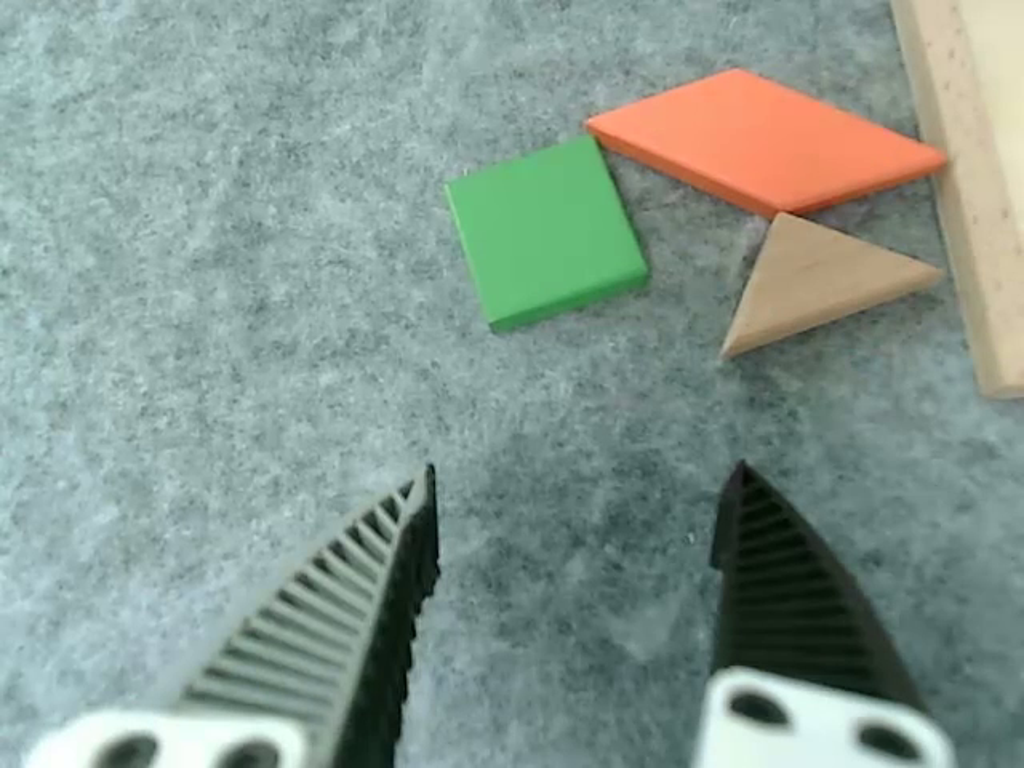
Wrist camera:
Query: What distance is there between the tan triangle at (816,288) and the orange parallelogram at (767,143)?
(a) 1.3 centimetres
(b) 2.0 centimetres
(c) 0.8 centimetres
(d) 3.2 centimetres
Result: d
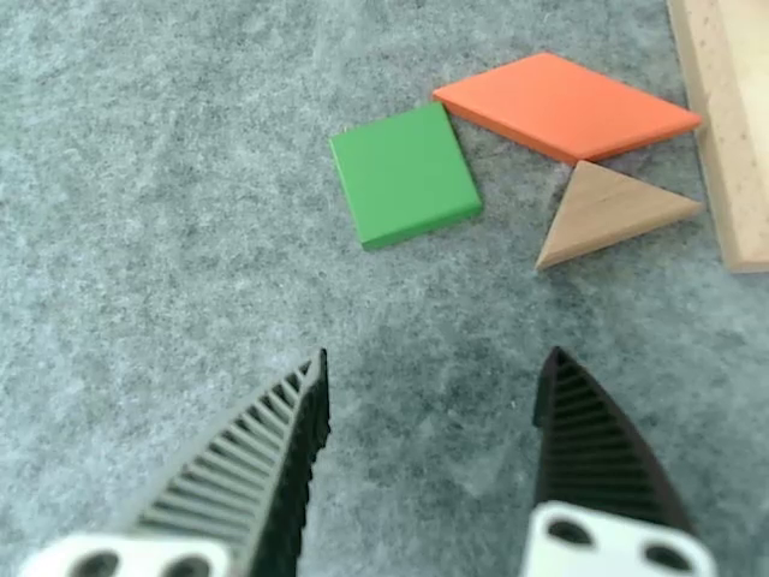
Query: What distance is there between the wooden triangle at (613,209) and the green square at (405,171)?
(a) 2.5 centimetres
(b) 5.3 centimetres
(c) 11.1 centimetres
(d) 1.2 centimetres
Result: b
